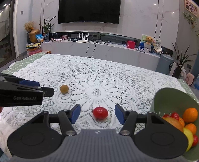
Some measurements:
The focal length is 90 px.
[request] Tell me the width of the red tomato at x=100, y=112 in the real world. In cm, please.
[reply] About 3.2 cm
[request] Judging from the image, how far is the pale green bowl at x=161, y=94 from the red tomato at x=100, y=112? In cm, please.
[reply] About 15.3 cm
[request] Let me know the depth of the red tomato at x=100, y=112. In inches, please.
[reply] About 7.7 in
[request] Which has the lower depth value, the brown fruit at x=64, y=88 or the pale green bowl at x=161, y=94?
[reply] The pale green bowl
